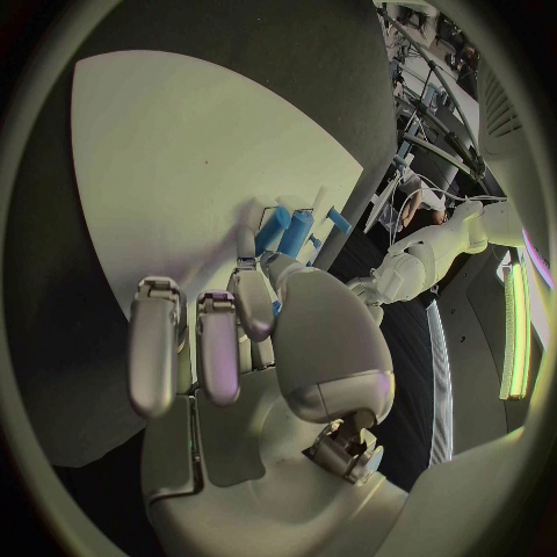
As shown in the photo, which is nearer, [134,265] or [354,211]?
[134,265]

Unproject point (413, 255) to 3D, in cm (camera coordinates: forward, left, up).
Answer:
(26.9, -31.7, 4.0)

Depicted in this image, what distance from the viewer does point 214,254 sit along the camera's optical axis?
0.124m

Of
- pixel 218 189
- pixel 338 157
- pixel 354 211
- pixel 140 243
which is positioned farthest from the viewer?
pixel 354 211

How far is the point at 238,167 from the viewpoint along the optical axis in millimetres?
92

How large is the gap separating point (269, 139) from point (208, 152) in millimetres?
46

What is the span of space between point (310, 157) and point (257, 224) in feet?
0.260

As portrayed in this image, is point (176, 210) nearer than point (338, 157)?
Yes

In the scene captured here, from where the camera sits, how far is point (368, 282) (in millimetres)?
334

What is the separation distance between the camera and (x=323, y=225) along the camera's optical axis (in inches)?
10.58

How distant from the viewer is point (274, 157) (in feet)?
0.352

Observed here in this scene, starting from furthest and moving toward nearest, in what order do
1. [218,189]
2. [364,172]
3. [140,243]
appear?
[364,172] > [218,189] > [140,243]

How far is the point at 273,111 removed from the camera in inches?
3.22

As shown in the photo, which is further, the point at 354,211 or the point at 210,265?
the point at 354,211

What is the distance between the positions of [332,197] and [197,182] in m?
0.219

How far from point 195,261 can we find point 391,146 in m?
0.607

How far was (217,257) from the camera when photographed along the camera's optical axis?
12.9cm

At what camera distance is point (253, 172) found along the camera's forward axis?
10.3 centimetres

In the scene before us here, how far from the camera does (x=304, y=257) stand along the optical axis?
0.968 ft

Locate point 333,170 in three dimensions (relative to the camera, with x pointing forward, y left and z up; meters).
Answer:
(0.185, -0.081, 0.118)

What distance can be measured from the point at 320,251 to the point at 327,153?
28.2cm

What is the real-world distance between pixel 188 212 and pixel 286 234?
0.095 meters

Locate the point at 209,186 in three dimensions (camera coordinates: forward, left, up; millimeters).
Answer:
(85, 40, 45)
